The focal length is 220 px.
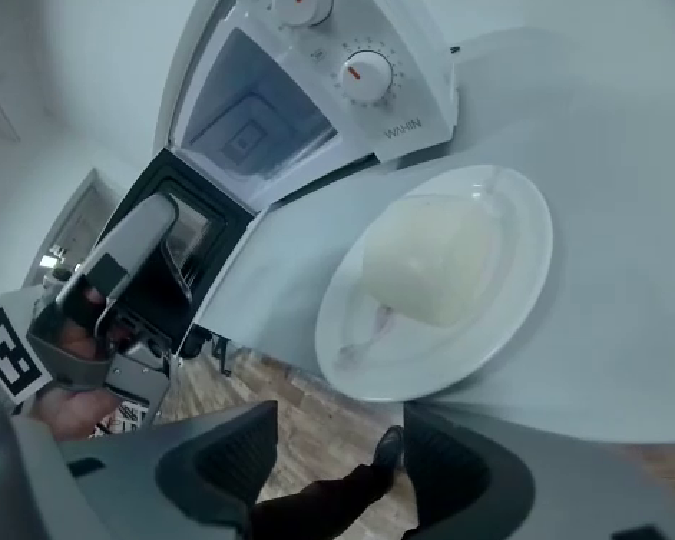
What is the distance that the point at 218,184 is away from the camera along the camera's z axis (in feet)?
1.324

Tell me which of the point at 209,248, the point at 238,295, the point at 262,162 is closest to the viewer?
the point at 238,295

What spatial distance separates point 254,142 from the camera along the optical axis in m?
0.476

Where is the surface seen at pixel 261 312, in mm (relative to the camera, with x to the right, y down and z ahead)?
(-91, 50, 246)

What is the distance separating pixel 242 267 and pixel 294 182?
176 mm

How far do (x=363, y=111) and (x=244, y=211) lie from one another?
1.121 ft

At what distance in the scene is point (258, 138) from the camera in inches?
19.02

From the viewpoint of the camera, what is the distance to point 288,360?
171mm

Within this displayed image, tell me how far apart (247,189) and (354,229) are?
325 mm

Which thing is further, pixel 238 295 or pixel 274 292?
pixel 238 295

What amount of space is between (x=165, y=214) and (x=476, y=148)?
25.6 centimetres

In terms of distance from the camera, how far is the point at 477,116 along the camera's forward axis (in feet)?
0.641

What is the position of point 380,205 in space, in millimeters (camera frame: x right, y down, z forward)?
(42, -64, 211)

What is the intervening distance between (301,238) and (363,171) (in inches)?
4.82

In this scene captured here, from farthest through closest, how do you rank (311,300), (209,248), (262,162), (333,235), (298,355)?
(262,162) > (209,248) > (333,235) > (311,300) > (298,355)

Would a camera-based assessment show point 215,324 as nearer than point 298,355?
No

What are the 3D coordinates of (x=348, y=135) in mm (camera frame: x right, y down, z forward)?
(13, -157, 237)

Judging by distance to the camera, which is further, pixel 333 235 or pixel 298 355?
pixel 333 235

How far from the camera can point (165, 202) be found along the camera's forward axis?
0.126 m

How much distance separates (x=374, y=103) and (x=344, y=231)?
0.123 m

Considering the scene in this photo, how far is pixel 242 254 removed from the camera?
1.415ft

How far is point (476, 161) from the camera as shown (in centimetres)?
15.9

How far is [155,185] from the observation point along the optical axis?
32.6 centimetres
